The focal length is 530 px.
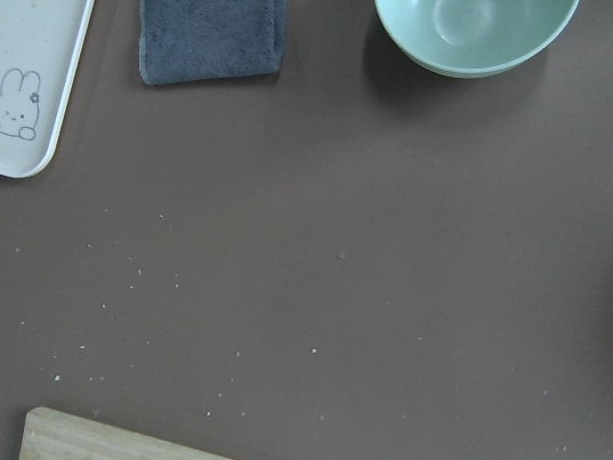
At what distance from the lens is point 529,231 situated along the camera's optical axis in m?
0.384

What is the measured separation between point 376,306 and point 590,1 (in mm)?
276

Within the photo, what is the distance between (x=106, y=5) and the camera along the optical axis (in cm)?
47.6

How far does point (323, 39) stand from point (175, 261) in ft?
0.727

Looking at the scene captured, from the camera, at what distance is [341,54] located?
0.424 metres

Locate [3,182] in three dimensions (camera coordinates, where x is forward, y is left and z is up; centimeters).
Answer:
(48.6, 28.1, 4.5)

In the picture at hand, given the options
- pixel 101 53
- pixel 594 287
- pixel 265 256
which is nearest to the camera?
pixel 594 287

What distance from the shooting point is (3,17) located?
1.635 feet

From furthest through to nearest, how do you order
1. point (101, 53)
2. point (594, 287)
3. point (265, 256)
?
point (101, 53) > point (265, 256) > point (594, 287)

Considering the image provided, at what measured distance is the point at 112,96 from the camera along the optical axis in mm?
468

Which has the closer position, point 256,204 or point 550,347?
point 550,347

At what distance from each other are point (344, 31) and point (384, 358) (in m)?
0.261

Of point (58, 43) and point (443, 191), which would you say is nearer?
point (443, 191)

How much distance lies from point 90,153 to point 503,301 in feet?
1.202

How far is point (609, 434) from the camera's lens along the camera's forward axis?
36.4cm

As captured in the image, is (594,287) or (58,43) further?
(58,43)

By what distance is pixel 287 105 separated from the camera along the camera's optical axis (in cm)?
43.1

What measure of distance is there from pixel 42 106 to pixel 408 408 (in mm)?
411

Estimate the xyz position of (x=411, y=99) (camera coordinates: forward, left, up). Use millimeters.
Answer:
(409, -82, 101)

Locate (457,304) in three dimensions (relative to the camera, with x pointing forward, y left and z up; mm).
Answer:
(392, -111, -55)

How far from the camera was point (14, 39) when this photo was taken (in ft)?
1.622

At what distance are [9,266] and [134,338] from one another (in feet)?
0.463

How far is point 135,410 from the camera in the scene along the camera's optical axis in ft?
1.448
